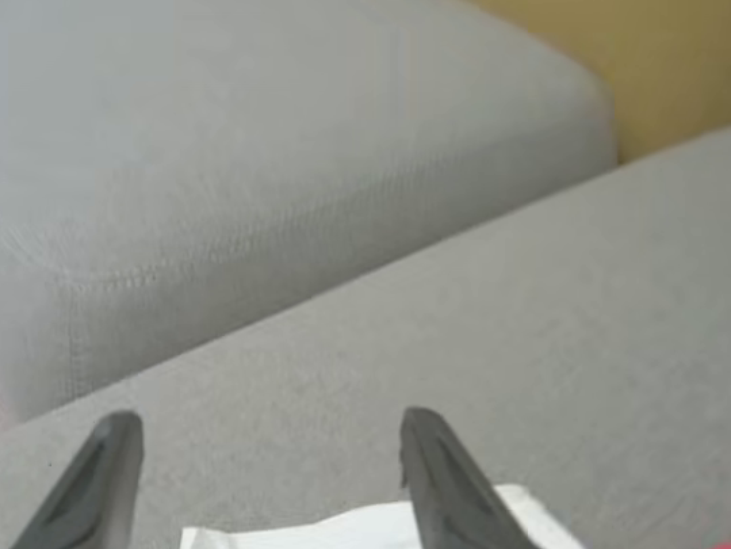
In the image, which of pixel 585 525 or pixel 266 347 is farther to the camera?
pixel 266 347

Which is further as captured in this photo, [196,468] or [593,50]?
[593,50]

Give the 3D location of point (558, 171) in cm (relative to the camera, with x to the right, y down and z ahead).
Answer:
(16.3, -8.6, 61.7)

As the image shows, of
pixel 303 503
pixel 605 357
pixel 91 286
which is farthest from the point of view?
pixel 91 286

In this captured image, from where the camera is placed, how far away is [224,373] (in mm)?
310

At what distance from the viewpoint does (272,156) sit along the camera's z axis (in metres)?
0.49

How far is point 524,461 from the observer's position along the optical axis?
267 millimetres

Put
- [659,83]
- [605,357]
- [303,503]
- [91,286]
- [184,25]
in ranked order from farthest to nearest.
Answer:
1. [659,83]
2. [184,25]
3. [91,286]
4. [605,357]
5. [303,503]

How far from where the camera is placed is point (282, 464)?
26.1cm

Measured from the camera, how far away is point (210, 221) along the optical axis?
1.457ft

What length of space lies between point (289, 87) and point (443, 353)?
307 mm

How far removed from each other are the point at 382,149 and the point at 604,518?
1.098 feet

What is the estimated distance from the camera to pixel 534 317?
34.3cm

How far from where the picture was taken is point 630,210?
0.44 metres

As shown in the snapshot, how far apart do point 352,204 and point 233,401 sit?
232mm

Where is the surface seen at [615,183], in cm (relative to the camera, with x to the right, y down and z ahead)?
(16.1, -5.7, 47.1)

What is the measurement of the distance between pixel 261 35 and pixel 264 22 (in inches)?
1.14

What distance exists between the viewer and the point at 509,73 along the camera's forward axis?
0.62 metres

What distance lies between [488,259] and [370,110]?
0.20 metres

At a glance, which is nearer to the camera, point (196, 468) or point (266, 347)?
point (196, 468)

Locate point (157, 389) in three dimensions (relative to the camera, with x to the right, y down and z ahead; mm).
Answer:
(-99, 54, 303)

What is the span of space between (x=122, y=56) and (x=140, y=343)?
27.8 centimetres

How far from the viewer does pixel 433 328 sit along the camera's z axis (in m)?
0.34
